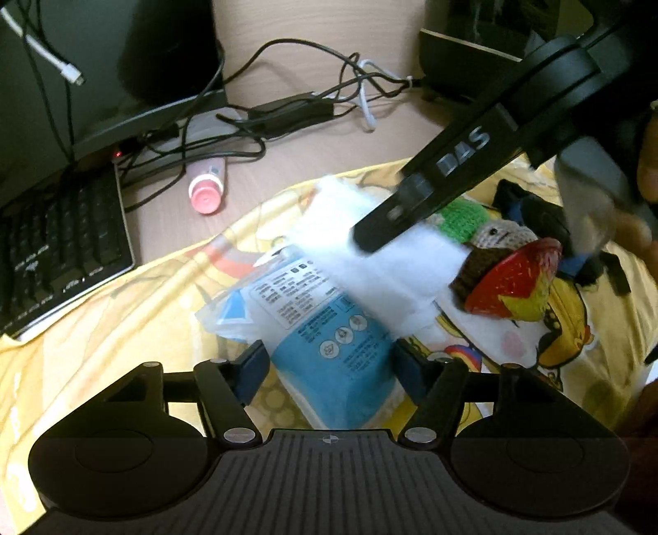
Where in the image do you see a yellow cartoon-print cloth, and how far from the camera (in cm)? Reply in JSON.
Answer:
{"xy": [123, 329], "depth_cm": 18.1}

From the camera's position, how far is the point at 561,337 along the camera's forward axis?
0.189 m

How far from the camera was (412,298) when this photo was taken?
5.82 inches

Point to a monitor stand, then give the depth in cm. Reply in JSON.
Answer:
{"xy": [200, 124], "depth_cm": 33.4}

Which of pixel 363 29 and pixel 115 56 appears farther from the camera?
pixel 363 29

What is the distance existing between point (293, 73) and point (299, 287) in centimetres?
38.5

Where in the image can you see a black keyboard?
[54, 247]

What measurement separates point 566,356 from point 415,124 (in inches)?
14.41

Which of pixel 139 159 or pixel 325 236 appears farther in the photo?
pixel 139 159

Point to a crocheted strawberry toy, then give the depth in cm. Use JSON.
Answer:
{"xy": [514, 288], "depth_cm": 15.9}

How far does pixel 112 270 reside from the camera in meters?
0.208

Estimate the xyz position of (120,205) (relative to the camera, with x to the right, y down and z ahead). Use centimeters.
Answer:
(-19.6, -6.2, 23.1)

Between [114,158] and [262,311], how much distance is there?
0.316m

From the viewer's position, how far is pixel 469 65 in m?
0.288

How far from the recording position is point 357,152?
344 millimetres

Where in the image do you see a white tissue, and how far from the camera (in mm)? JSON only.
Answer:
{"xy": [395, 272], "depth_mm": 150}

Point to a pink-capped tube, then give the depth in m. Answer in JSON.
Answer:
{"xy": [208, 189], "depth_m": 0.250}

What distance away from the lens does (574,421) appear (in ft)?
0.171

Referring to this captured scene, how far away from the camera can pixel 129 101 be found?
19.2 centimetres

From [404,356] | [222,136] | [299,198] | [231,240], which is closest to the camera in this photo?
[404,356]

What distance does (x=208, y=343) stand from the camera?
0.187 meters

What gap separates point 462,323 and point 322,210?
0.121 metres

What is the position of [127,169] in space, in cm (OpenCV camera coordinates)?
(-24.0, -12.0, 28.9)
